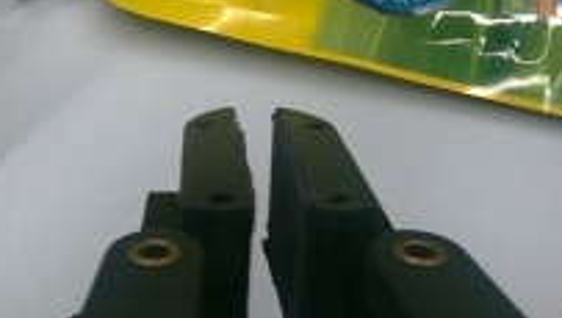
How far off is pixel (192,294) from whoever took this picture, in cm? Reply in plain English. Pixel (192,294) is at a depth of 6.9cm.
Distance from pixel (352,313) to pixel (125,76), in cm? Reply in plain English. The vector from pixel (125,76) to pixel (352,313) has a length of 10.8cm.
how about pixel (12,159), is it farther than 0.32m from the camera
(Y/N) N
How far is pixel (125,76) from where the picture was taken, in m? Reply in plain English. Pixel (125,76) appears at a camera distance of 0.167m.
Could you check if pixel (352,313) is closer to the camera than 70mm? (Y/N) N
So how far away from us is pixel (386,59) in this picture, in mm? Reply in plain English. In this image, the depth of pixel (386,59) is roughly 163mm.
